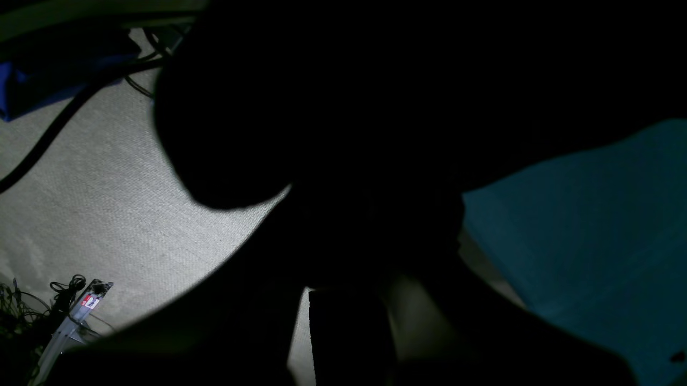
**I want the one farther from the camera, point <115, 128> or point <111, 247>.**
Point <111, 247>.

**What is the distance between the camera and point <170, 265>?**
106.9 centimeters.

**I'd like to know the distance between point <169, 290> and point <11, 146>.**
66.6 centimeters.

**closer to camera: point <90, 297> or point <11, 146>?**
Point <11, 146>.

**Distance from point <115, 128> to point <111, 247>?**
44.7 centimeters.

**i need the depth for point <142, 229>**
98.7 centimeters.

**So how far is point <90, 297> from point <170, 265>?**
33.0 centimeters.

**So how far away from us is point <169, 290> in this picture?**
113.0 centimeters.

